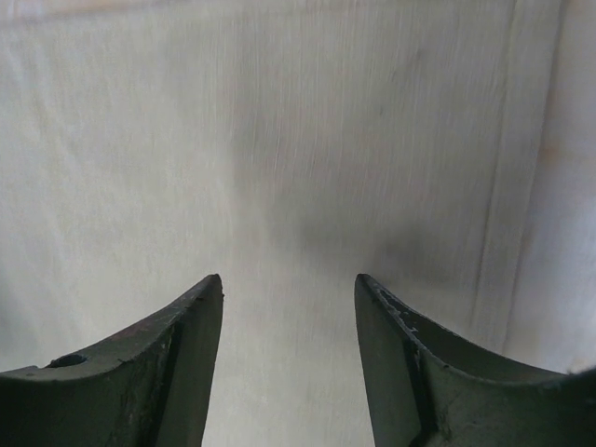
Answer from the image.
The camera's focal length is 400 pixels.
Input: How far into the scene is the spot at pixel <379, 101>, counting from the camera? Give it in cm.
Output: 13.1 cm
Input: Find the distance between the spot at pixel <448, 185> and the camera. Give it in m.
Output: 0.127 m
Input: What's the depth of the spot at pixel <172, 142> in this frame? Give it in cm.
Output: 18.1 cm
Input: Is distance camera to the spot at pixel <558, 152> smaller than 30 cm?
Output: yes
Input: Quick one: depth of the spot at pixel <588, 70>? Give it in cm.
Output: 10.2 cm
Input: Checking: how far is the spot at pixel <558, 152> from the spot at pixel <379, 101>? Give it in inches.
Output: 2.1 in
